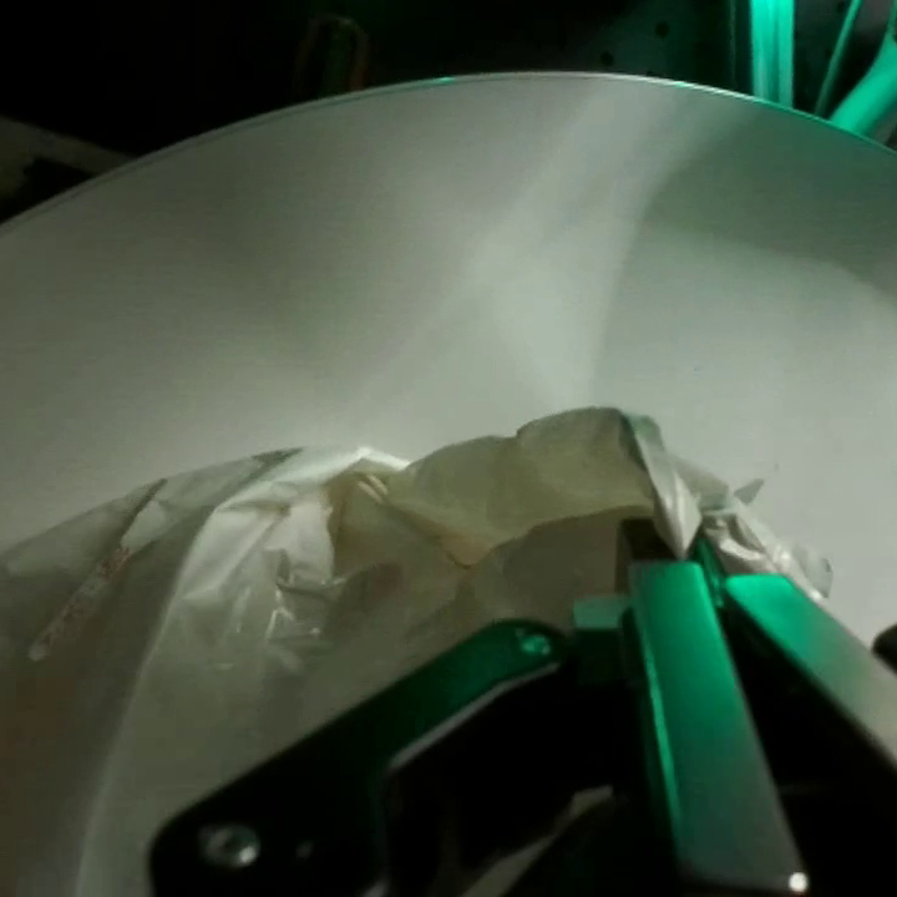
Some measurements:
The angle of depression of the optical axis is 72 degrees.
